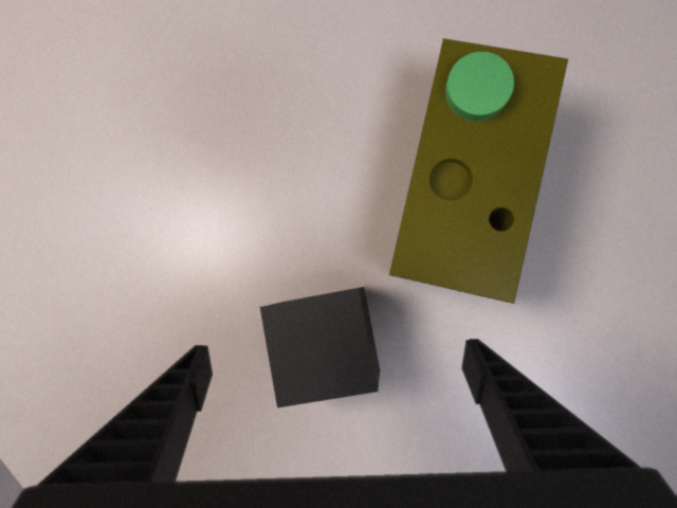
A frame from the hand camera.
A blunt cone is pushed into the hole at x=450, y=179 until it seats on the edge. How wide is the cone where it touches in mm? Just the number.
19

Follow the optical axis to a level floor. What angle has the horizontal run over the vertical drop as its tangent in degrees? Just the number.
7

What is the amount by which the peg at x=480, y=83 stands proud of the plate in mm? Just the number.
8

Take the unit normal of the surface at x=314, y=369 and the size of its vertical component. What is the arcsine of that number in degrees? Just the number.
90

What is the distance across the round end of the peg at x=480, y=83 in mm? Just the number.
28

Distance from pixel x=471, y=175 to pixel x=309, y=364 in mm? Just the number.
116

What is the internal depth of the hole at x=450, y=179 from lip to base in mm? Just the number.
7

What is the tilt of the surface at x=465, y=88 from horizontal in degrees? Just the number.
0

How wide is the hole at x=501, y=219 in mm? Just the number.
11

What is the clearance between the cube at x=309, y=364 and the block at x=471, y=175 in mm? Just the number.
16

